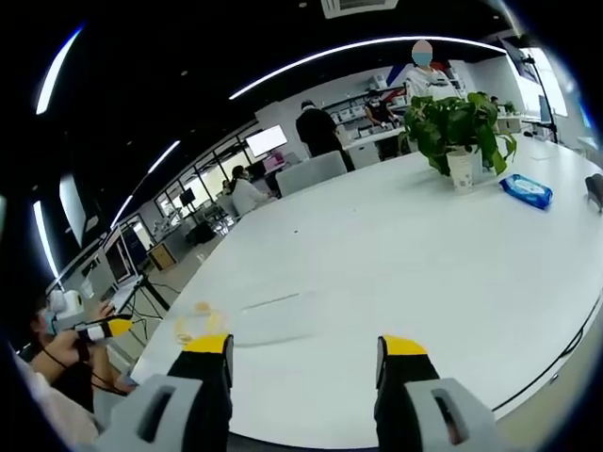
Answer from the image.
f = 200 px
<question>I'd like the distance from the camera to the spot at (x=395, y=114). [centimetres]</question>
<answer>332 cm</answer>
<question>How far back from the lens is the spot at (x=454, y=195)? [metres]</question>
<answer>0.41 m</answer>
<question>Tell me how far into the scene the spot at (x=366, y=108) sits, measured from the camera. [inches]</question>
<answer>128 in</answer>
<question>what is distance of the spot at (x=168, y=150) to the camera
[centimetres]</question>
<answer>334 cm</answer>
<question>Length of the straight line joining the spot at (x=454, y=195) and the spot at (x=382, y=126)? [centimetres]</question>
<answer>356 cm</answer>
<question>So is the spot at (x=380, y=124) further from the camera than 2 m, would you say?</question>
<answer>yes</answer>
